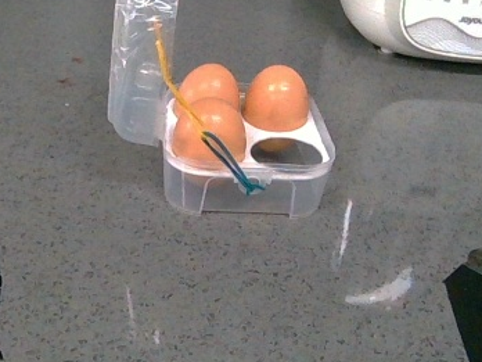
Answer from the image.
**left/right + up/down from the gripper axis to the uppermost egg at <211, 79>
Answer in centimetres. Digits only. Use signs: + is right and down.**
(1.4, 6.4)

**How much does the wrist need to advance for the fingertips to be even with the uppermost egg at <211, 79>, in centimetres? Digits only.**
24.7

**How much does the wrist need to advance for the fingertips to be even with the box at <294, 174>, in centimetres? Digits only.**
18.5

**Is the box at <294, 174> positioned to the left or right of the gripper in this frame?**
right

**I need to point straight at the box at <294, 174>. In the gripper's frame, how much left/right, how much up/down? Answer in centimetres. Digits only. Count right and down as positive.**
(5.8, 9.5)

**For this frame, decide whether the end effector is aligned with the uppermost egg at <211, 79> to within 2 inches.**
no

